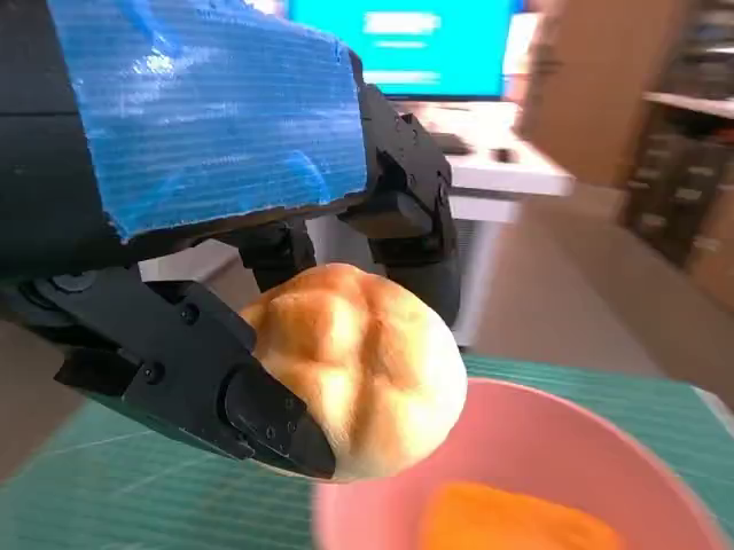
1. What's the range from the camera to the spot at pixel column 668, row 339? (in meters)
Depth: 1.75 meters.
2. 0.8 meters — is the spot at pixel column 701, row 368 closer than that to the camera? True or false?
False.
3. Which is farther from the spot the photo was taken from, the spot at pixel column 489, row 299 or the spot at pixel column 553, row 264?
The spot at pixel column 553, row 264 is the farther one.
